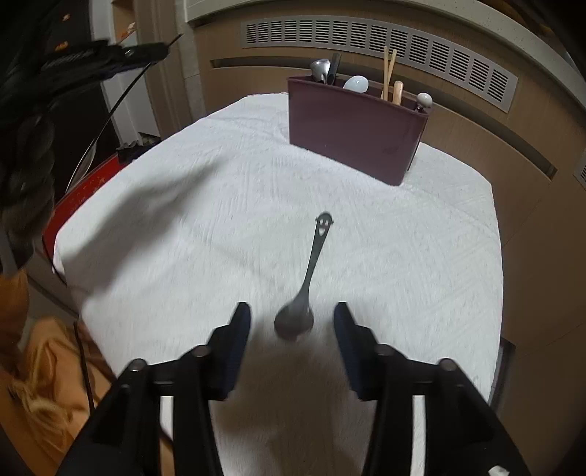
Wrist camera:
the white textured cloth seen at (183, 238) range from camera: 20.9 centimetres.
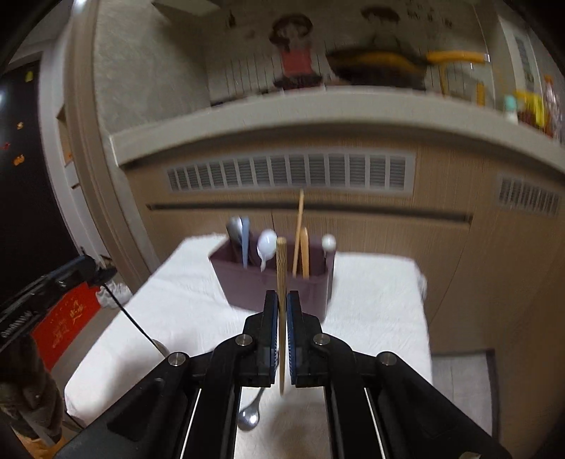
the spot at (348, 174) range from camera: 36.9 centimetres.
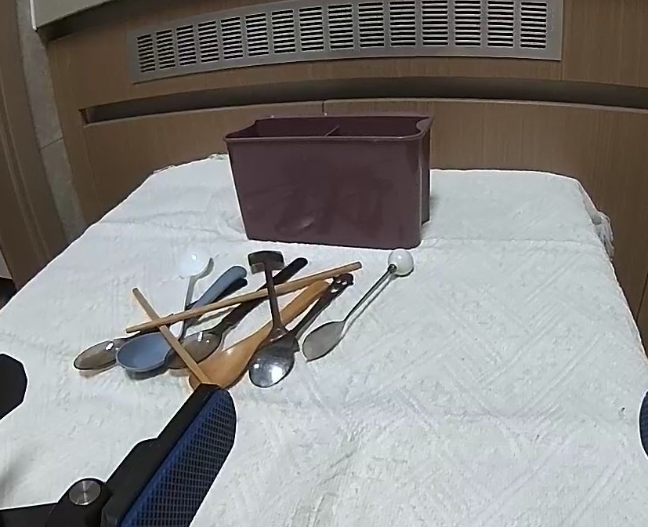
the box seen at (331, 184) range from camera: 41.3 centimetres.
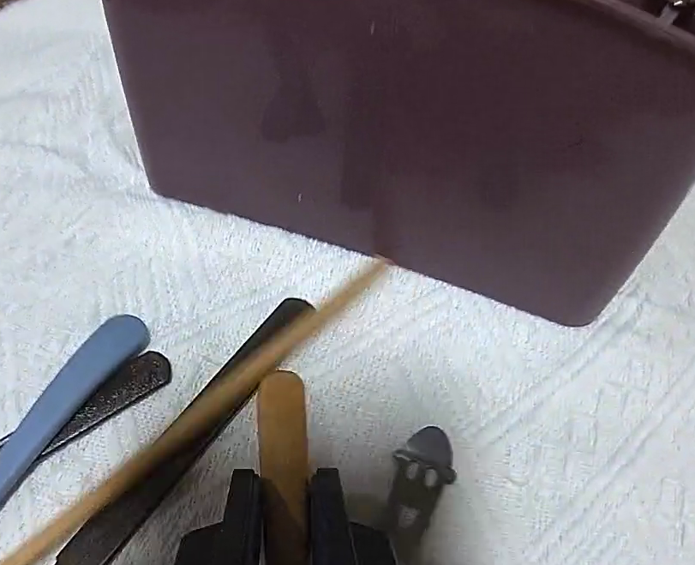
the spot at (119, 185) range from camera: 19.1 centimetres.
